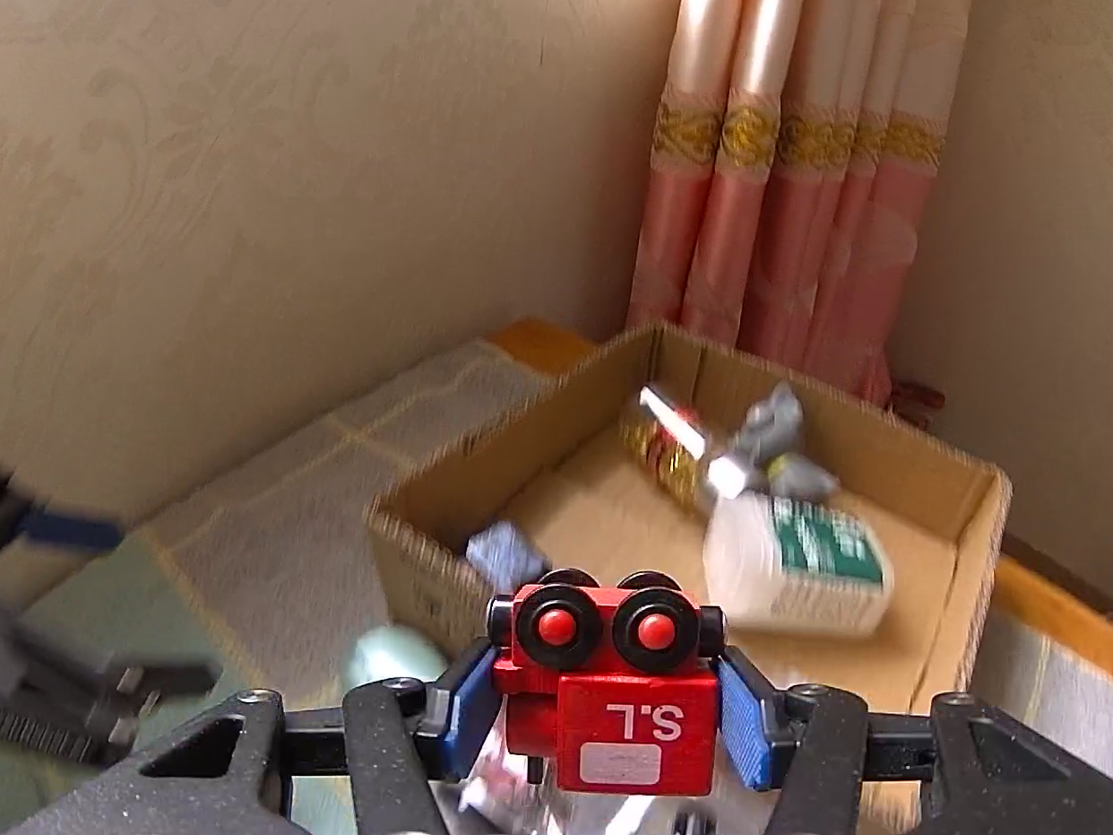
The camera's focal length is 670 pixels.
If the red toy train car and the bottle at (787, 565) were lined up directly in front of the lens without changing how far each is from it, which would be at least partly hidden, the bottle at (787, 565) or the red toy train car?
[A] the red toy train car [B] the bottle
[B]
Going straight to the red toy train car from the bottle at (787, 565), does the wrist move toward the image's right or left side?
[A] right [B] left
[B]
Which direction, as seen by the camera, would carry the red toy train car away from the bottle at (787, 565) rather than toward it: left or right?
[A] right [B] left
[B]
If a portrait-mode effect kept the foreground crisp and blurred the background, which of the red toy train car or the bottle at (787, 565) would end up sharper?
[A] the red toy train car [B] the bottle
[A]
